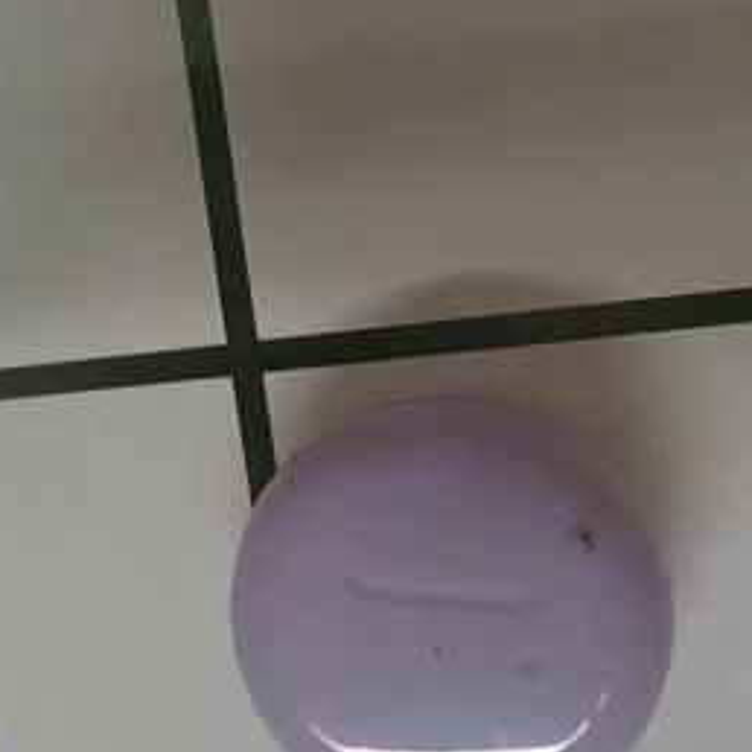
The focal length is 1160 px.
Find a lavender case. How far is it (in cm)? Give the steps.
Position in the image: (453, 616)
Endpoints: (269, 731), (626, 504)
Span in pixels = sqrt((626 - 269)^2 + (731 - 504)^2) = 423 px
Actual span: about 4.7 cm
Depth = focal length * actual span / span in pixels = 1160 * 4.7 / 423 = 12.9 cm
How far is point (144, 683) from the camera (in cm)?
14.9
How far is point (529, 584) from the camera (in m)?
0.121
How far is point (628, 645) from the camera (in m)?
0.122
